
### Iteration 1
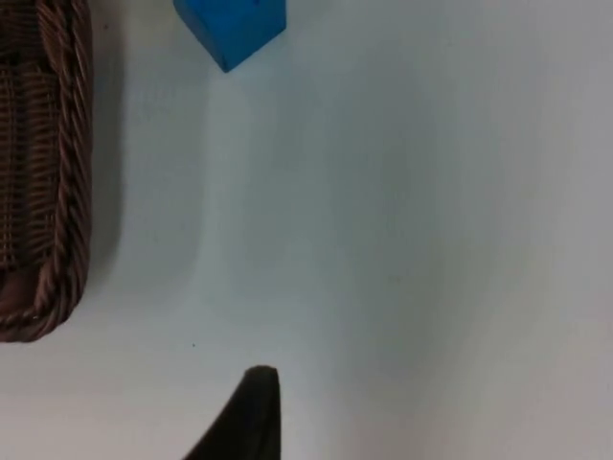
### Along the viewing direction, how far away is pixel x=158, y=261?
Approximately 13.7 inches.

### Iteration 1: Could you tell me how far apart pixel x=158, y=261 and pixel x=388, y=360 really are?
roughly 5.8 inches


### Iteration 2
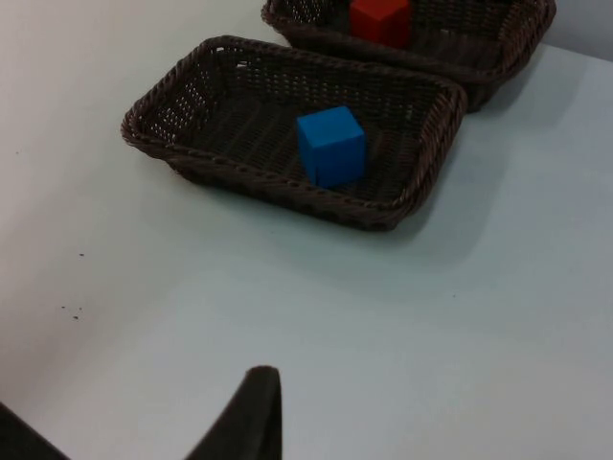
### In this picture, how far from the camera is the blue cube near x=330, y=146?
Maybe 20.1 inches.

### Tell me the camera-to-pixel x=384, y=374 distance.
Looks like 17.0 inches.

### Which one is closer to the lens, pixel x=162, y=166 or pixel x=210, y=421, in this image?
Pixel x=210, y=421.

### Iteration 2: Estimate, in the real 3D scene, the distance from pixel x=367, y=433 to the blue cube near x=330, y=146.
It's about 9.5 inches.

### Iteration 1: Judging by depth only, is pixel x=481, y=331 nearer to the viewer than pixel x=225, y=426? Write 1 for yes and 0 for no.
0

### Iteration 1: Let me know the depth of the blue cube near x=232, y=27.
It's 12.5 inches away.

